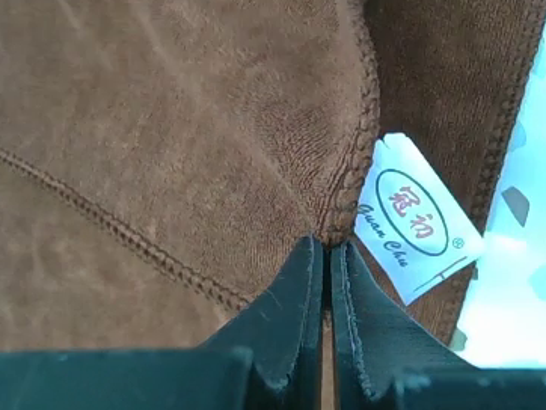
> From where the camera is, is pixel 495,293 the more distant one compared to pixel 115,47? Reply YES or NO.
NO
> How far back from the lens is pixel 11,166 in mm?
I'd say 286mm.
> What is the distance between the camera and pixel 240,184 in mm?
I'd say 218mm.
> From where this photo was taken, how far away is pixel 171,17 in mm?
About 221mm.
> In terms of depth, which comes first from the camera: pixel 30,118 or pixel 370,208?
The closer one is pixel 370,208.
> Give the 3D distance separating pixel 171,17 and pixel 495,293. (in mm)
The distance is about 153mm.
